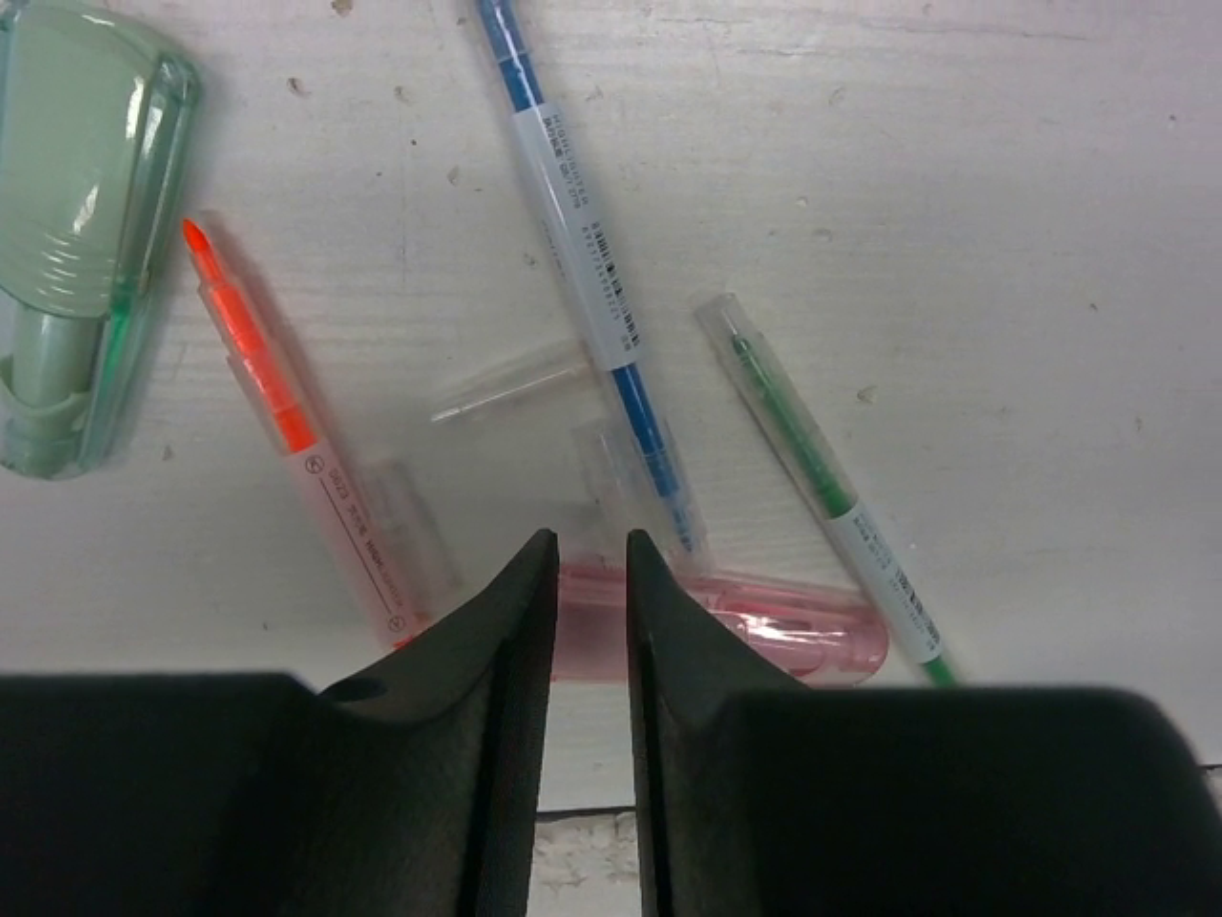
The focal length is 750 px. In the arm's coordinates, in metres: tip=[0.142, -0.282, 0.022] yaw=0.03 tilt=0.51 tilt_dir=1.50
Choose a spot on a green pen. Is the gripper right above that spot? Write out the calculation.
Green pen: at (745, 354)
Spot straight below the gripper: (580, 545)
Offset right in the picture ≈ 0.034 m
Offset up in the picture ≈ 0.044 m
Picture right, in the arm's axes = (cos(yaw), sin(yaw)) = (cos(0.03), sin(0.03)) = (1.000, 0.030)
Picture up, in the arm's axes = (-sin(yaw), cos(yaw)) = (-0.030, 1.000)
Move = offset right * picture right + offset up * picture up = 0.034 * (1.000, 0.030) + 0.044 * (-0.030, 1.000) = (0.033, 0.045) m
Target = tip + move = (0.142, -0.282) + (0.033, 0.045) = (0.175, -0.237) m
Length of the move = sqrt(0.033^2 + 0.045^2) = 0.056 m
Lined up (within 0.02 m)? 0.056 >= 0.02, so no
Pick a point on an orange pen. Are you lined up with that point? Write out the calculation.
Orange pen: at (260, 367)
Spot straight below the gripper: (580, 545)
Offset right in the picture ≈ -0.061 m
Offset up in the picture ≈ 0.042 m
Picture right, in the arm's axes = (cos(yaw), sin(yaw)) = (cos(0.03), sin(0.03)) = (1.000, 0.030)
Picture up, in the arm's axes = (-sin(yaw), cos(yaw)) = (-0.030, 1.000)
Move = offset right * picture right + offset up * picture up = -0.061 * (1.000, 0.030) + 0.042 * (-0.030, 1.000) = (-0.062, 0.040) m
Target = tip + move = (0.142, -0.282) + (-0.062, 0.040) = (0.080, -0.242) m
Length of the move = sqrt((-0.062)^2 + 0.040^2) = 0.074 m
Lined up (within 0.02 m)? 0.074 >= 0.02, so no
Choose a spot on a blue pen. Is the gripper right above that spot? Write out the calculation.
Blue pen: at (566, 201)
Spot straight below the gripper: (580, 545)
Offset right in the picture ≈ -0.002 m
Offset up in the picture ≈ 0.073 m
Picture right, in the arm's axes = (cos(yaw), sin(yaw)) = (cos(0.03), sin(0.03)) = (1.000, 0.030)
Picture up, in the arm's axes = (-sin(yaw), cos(yaw)) = (-0.030, 1.000)
Move = offset right * picture right + offset up * picture up = -0.002 * (1.000, 0.030) + 0.073 * (-0.030, 1.000) = (-0.004, 0.073) m
Target = tip + move = (0.142, -0.282) + (-0.004, 0.073) = (0.138, -0.209) m
Length of the move = sqrt((-0.004)^2 + 0.073^2) = 0.073 m
Lined up (within 0.02 m)? 0.073 >= 0.02, so no
